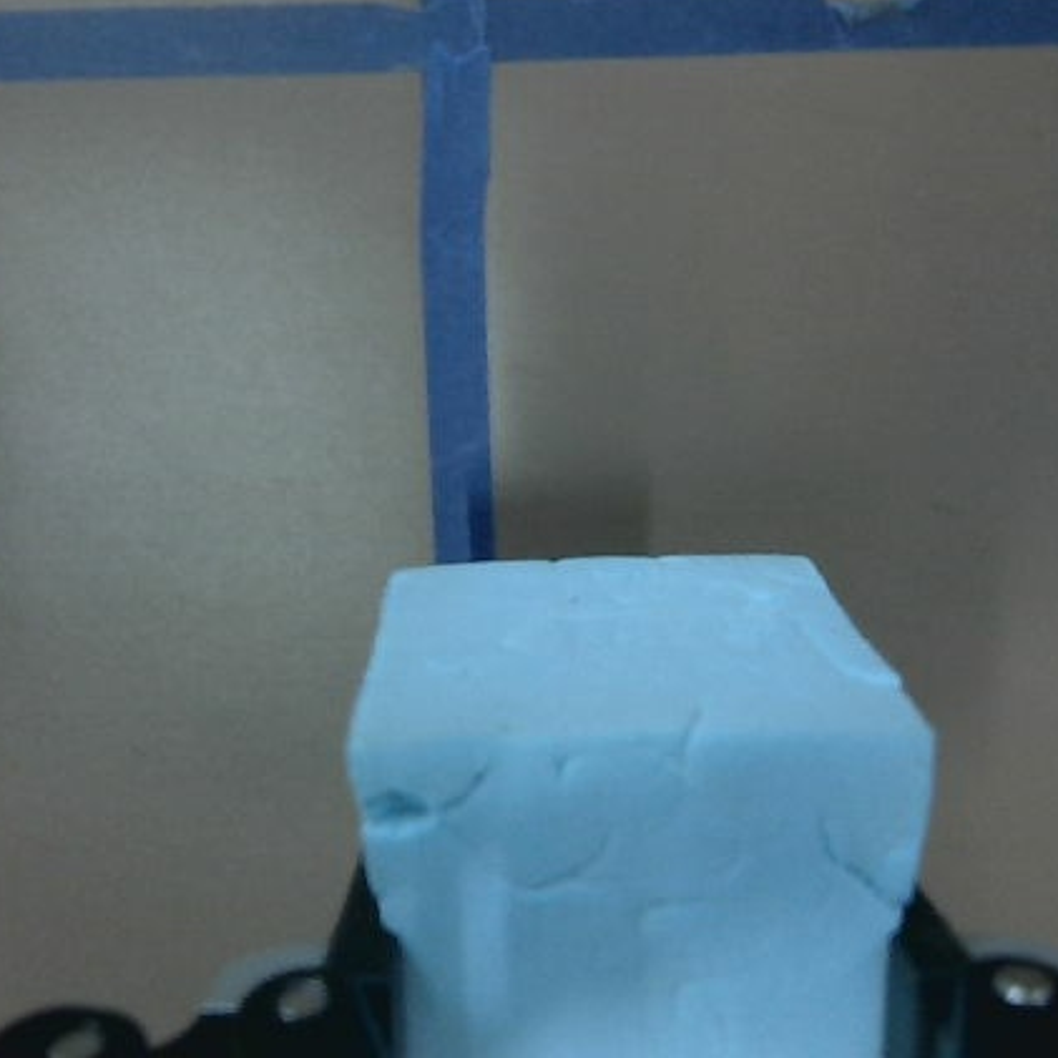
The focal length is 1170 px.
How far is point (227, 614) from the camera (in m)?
0.200
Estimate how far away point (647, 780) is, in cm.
11.6
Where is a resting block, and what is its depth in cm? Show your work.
Pixel: (642, 780)
Opposite edges: (360, 806), (928, 806)
Size in pixels = 928 - 360 = 568 px
Real size ~ 5.7 cm
Depth = focal length * real size / size in pixels = 1170 * 5.7 / 568 = 11.7 cm
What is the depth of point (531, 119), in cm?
17.7
